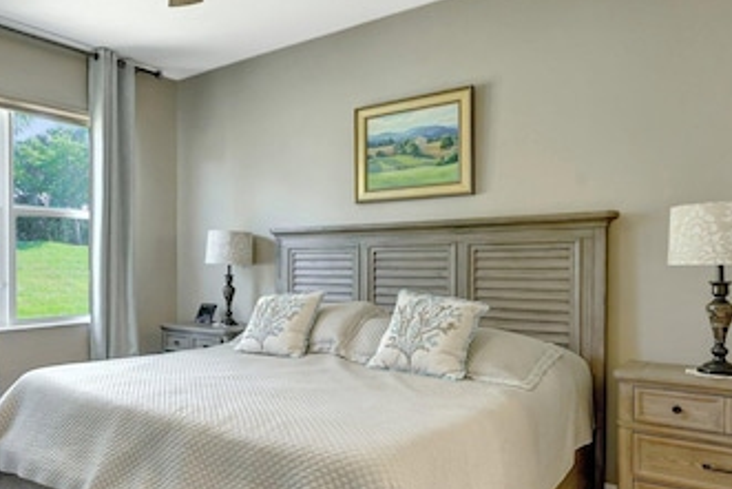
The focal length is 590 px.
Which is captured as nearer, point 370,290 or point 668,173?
point 668,173

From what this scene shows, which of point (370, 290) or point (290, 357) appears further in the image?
point (370, 290)

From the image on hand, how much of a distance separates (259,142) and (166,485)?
3.04 m

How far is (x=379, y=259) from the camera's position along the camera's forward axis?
369 centimetres

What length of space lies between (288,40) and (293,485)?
330cm

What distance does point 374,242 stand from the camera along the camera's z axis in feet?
12.2

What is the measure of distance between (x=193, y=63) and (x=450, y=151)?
2.12m

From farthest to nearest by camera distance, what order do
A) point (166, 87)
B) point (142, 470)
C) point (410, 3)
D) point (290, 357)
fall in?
1. point (166, 87)
2. point (410, 3)
3. point (290, 357)
4. point (142, 470)

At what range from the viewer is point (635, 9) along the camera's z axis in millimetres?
3206

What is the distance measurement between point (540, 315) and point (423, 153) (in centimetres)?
113

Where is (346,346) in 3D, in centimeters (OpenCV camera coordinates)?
(-12, 54, 309)

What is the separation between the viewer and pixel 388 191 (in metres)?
3.76

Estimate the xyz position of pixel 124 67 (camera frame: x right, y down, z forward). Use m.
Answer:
(-1.79, -1.31, 4.16)

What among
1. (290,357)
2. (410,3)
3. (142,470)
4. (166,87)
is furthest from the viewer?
(166,87)

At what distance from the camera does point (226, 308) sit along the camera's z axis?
167 inches

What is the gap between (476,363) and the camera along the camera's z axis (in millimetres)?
2672

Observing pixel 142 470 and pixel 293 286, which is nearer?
pixel 142 470

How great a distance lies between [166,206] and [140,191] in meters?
0.29

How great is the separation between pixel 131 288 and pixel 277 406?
2.62m

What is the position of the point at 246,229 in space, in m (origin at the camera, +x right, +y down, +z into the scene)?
(-0.92, -0.11, 4.34)

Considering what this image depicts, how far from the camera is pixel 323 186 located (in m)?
4.03

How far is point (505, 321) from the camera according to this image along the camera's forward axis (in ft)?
10.9

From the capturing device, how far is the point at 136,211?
166 inches
